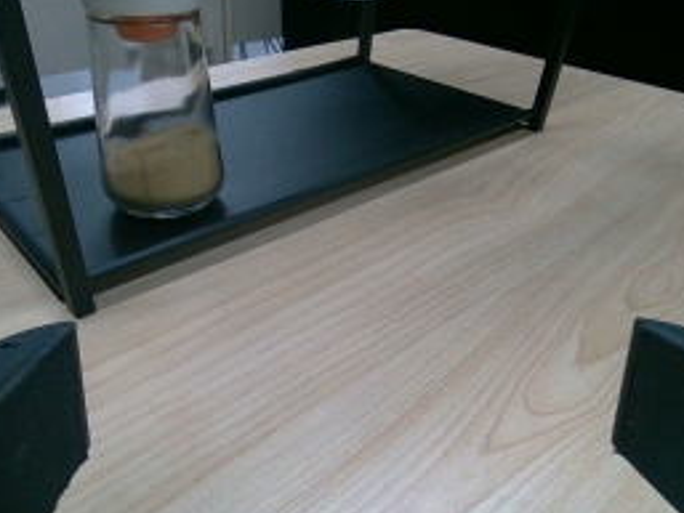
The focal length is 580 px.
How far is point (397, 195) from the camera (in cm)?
41.3
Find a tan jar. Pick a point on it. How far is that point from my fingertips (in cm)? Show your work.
Where the fingertips would meet: at (336, 347), depth ≈ 11.4 cm
Tan jar: at (153, 102), depth ≈ 30.2 cm
Ahead = object depth - fingertip depth = 30.2 - 11.4 = 18.8 cm
Right of the fingertips ≈ -8.0 cm
Down from the fingertips ≈ -11.6 cm
Distance = √(ahead² + right² + down²) = √(18.8² + (-8.0)² + (-11.6)²) = 23.5 cm
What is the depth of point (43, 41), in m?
1.512
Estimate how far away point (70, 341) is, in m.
0.089
